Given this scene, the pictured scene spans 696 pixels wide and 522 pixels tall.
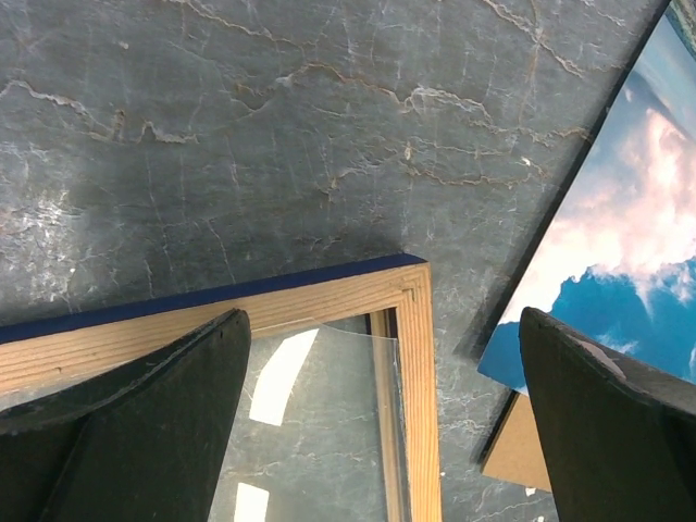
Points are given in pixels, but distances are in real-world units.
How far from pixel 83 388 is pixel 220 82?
104 mm

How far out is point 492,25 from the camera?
0.604ft

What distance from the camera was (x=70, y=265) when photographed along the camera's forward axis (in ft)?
0.502

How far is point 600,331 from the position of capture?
0.236 metres

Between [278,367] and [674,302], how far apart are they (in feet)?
0.744

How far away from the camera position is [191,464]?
109 millimetres

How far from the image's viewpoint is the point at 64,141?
0.146 m

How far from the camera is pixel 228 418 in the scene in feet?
0.438

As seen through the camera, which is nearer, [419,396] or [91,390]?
[91,390]

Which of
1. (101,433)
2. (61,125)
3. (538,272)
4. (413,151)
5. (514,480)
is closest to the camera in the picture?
(101,433)

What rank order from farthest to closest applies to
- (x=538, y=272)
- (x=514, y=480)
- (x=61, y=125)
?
(x=514, y=480) > (x=538, y=272) > (x=61, y=125)

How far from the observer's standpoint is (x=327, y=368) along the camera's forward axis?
0.627 ft

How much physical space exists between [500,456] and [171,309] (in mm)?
172

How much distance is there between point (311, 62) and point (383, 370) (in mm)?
124

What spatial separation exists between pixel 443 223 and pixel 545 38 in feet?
0.298

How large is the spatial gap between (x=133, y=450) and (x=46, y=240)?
0.304 feet

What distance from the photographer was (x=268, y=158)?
166 millimetres

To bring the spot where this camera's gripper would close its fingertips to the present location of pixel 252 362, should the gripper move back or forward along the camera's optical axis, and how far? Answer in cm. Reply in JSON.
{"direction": "forward", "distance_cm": 3.1}

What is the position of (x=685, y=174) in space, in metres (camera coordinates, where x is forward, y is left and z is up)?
(0.235, -0.181, 0.046)

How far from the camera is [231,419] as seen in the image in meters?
0.135

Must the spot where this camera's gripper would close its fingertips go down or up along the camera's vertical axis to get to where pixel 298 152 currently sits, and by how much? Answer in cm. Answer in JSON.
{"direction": "up", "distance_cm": 5.7}

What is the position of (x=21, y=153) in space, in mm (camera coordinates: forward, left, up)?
(143, 94, 31)

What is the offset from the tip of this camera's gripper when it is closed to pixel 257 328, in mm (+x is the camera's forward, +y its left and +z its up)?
(10, 41, -3)

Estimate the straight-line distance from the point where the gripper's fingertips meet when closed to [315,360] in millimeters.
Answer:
51

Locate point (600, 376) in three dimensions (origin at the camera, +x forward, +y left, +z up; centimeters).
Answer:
(8.8, -5.0, -2.3)

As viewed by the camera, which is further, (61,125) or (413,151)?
(413,151)

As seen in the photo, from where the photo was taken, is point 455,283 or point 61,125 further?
point 455,283
